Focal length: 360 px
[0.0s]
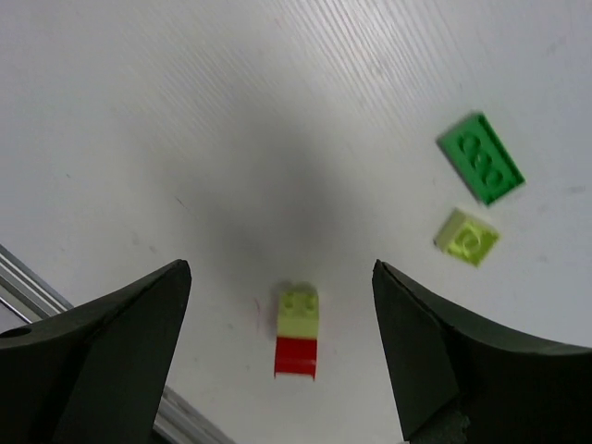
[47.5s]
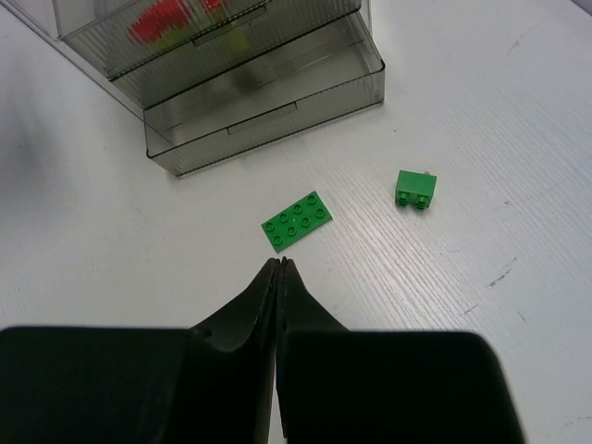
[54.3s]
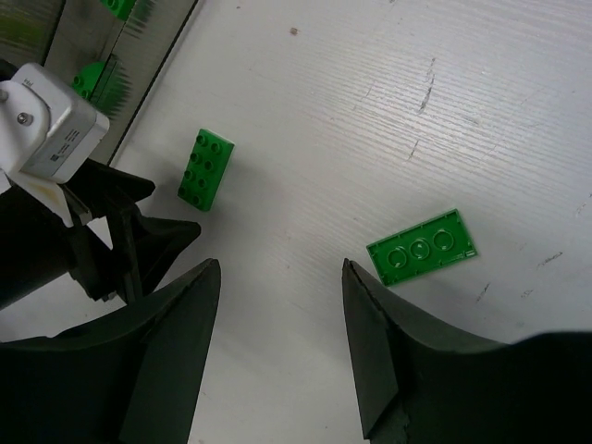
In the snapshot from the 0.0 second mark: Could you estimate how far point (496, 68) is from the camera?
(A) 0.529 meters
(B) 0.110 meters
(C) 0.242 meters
C
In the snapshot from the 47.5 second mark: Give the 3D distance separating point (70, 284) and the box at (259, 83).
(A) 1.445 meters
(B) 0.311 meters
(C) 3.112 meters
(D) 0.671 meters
B
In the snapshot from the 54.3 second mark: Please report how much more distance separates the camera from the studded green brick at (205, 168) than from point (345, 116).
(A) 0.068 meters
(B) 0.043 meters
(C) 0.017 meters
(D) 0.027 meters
B
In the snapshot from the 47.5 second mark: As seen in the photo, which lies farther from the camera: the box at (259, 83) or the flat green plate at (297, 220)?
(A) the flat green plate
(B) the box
B
